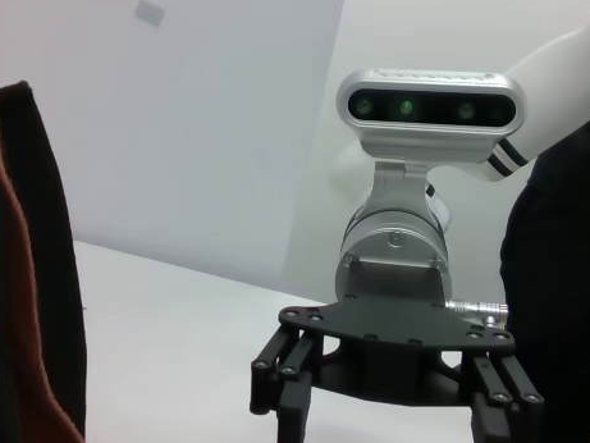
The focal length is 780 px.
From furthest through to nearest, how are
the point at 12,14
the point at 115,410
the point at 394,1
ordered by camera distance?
1. the point at 394,1
2. the point at 12,14
3. the point at 115,410

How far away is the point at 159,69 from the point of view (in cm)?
85.2

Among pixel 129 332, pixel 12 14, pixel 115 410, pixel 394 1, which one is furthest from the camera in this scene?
pixel 394 1

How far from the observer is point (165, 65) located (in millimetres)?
851

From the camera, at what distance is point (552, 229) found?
96.0 centimetres

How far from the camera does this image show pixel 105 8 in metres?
0.839

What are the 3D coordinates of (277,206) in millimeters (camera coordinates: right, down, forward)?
(-20, -17, 881)

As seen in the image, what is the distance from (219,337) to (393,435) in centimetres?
18.0

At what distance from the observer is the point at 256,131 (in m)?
0.865

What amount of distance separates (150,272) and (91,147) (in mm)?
163

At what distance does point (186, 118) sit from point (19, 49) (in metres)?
0.198

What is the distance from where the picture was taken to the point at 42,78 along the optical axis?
2.788 ft

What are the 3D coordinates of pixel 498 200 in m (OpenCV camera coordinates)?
(0.488, -0.052, 1.925)

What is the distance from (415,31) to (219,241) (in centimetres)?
94.0

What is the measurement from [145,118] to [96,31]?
0.354 ft

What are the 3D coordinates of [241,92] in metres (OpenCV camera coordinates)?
(-0.059, -0.143, 0.858)

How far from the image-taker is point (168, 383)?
0.563 meters

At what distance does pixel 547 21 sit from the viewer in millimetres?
1668

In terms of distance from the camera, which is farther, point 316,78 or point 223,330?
point 316,78

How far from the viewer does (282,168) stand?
34.37 inches

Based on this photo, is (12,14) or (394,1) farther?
(394,1)

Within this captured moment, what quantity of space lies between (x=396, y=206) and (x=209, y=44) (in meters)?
0.463

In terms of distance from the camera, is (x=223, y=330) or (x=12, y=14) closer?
(x=223, y=330)
